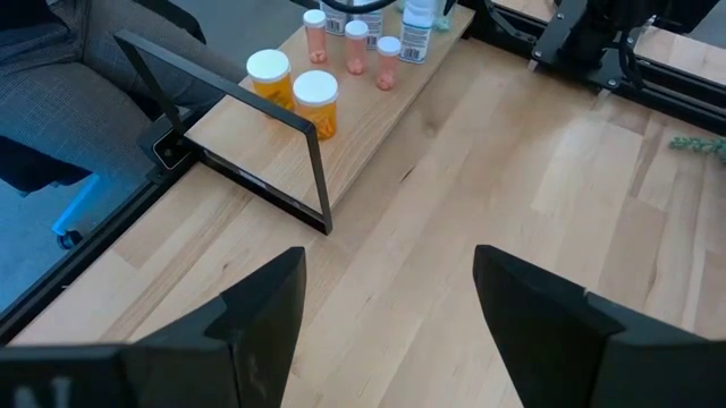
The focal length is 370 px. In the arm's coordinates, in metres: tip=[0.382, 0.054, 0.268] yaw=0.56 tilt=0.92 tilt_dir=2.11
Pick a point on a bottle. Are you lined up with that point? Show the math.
Bottle: at (371, 17)
Where the gripper would land, going straight down: (367, 378)
Offset right in the picture ≈ 0.004 m
Offset up in the picture ≈ 0.398 m
Picture right, in the arm's axes = (cos(yaw), sin(yaw)) = (cos(0.56), sin(0.56)) = (0.847, 0.531)
Picture up, in the arm's axes = (-sin(yaw), cos(yaw)) = (-0.531, 0.847)
Move = offset right × picture right + offset up × picture up = 0.004 × (0.847, 0.531) + 0.398 × (-0.531, 0.847) = (-0.208, 0.339) m
New position = tip + move = (0.382, 0.054) + (-0.208, 0.339) = (0.174, 0.393) m
Distance to move = √((-0.208)² + 0.339²) = 0.398 m
Lined up (within 0.02 m)? 0.398 ≥ 0.02, so no
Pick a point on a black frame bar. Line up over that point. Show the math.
Black frame bar: at (132, 43)
Where the gripper would land, going straight down: (367, 378)
Offset right in the picture ≈ -0.199 m
Offset up in the picture ≈ 0.227 m
Picture right, in the arm's axes = (cos(yaw), sin(yaw)) = (cos(0.56), sin(0.56)) = (0.847, 0.531)
Picture up, in the arm's axes = (-sin(yaw), cos(yaw)) = (-0.531, 0.847)
Move = offset right × picture right + offset up × picture up = -0.199 × (0.847, 0.531) + 0.227 × (-0.531, 0.847) = (-0.289, 0.087) m
New position = tip + move = (0.382, 0.054) + (-0.289, 0.087) = (0.093, 0.141) m
Distance to move = √((-0.289)² + 0.087²) = 0.302 m
Already lined up (within 0.02 m)? 0.302 ≥ 0.02, so no
